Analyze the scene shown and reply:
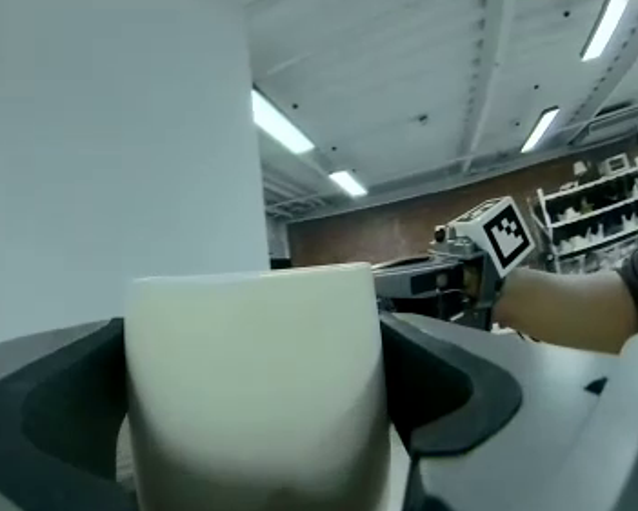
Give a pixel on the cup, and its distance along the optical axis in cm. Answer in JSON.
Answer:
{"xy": [255, 419], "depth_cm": 6.7}

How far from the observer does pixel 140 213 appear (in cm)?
29.1

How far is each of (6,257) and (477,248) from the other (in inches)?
18.44

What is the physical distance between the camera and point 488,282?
29.7 cm

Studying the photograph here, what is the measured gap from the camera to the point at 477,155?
4.289m

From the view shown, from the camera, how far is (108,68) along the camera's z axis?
0.759ft

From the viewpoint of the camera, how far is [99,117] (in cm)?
23.0

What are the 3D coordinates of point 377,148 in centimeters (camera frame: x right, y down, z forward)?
(87.3, -147.1, 376.0)

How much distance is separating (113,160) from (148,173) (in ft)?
0.176

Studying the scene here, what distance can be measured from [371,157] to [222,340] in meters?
4.324

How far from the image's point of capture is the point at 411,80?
7.445 ft

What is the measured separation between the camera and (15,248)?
0.511 ft

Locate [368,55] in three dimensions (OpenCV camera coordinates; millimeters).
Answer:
(469, -1514, 1822)

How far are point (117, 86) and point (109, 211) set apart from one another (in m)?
0.179

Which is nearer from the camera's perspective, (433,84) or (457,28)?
(457,28)

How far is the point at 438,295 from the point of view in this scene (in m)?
0.309

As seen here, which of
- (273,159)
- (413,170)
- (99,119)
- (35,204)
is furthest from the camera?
(413,170)

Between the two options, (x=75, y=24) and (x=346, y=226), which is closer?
(x=75, y=24)
